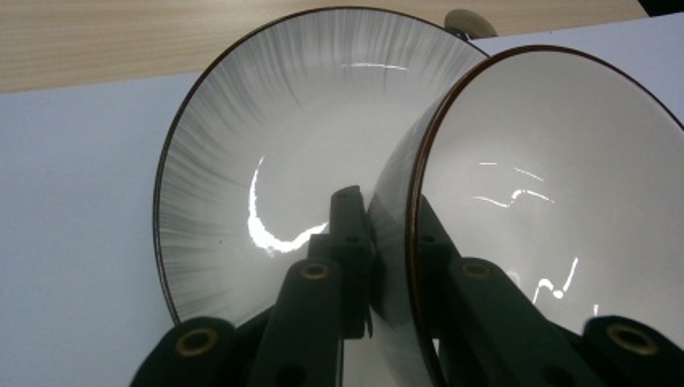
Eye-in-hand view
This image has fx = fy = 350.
camera range to the plate at (242, 162): 134 mm
camera range to pixel (186, 307): 99 mm
camera range to pixel (381, 118): 166 mm
camera range to pixel (447, 328): 65 mm
camera range to pixel (421, 41): 165 mm
camera range to pixel (118, 74): 168 mm
